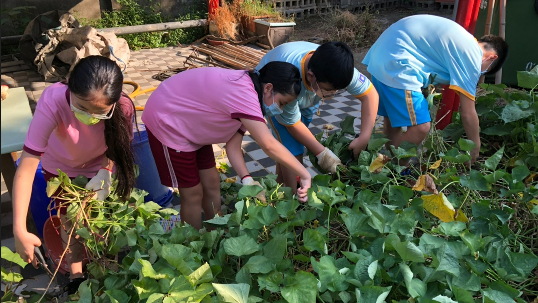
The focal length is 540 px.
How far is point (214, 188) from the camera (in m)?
2.275
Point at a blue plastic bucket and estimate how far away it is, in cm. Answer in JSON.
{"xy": [148, 170], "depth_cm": 239.9}
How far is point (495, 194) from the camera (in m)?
1.609
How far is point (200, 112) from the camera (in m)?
1.930
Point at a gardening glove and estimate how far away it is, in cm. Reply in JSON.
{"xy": [101, 184], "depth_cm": 180.0}
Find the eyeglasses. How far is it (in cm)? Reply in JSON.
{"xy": [94, 115], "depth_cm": 174.2}
